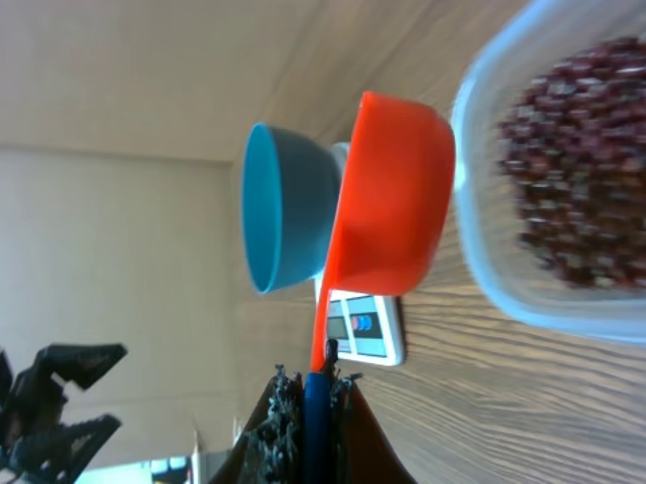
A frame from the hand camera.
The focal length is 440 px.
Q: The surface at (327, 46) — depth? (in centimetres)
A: The camera is 53.6 cm from the surface at (327, 46).
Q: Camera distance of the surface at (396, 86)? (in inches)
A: Roughly 15.2 in.
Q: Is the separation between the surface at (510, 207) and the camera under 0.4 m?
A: Yes.
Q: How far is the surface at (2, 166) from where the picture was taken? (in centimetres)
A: Somewhere near 100.3 cm.
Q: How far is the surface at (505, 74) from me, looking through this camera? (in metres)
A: 0.176 m, roughly.
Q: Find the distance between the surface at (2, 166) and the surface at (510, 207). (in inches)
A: Estimated: 46.0 in.
